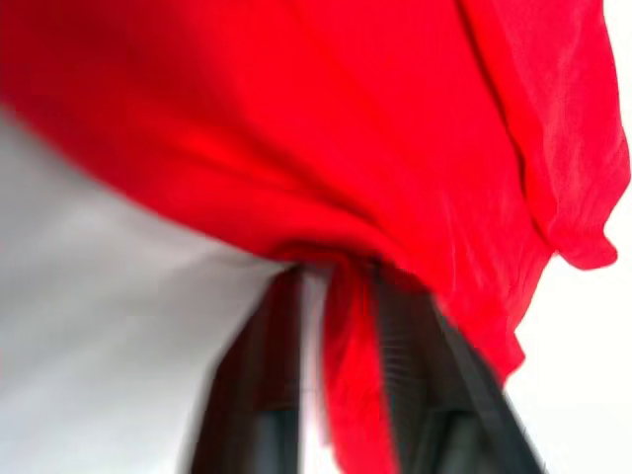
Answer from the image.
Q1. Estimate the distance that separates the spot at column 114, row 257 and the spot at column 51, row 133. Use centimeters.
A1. 2.5 cm

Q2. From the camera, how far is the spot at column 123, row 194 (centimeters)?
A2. 7.7 cm

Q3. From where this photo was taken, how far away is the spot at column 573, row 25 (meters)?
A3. 0.136 m

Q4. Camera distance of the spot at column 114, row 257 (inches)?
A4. 3.0 in

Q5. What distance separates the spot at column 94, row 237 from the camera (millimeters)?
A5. 73 mm

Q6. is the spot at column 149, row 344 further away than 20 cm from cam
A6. Nope

